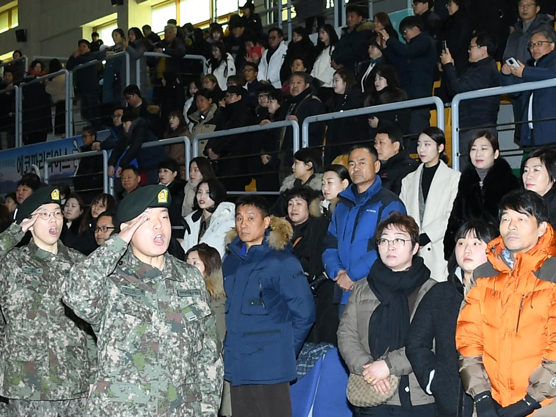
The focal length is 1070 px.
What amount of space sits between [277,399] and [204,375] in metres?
1.87

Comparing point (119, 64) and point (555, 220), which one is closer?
point (555, 220)

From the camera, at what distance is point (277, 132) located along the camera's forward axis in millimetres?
10396

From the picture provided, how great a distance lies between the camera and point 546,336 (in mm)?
4607

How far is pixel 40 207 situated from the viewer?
18.2 feet

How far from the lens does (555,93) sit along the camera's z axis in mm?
7830

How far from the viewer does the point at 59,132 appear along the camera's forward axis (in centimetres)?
1614

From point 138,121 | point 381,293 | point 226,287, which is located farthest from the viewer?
point 138,121

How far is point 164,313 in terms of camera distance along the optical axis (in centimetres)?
459

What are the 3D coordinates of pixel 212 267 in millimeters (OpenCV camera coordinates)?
(-408, 359, 6663)

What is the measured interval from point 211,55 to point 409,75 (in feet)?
15.9

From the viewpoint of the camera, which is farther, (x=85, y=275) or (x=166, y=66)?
(x=166, y=66)

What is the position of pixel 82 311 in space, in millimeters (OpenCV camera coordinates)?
(-820, 429, 4526)

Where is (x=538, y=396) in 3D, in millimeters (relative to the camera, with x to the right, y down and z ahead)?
(1094, 784, 4562)

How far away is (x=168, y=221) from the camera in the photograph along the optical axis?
14.8 ft

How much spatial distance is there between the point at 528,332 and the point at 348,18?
8.21 m

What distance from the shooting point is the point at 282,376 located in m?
6.48

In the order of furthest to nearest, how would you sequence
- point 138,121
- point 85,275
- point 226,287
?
point 138,121
point 226,287
point 85,275

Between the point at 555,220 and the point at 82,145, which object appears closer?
the point at 555,220

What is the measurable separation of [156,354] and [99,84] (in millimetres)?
11229

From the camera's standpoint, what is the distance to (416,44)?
398 inches

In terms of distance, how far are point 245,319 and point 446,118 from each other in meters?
2.90

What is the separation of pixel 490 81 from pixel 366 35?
284 cm
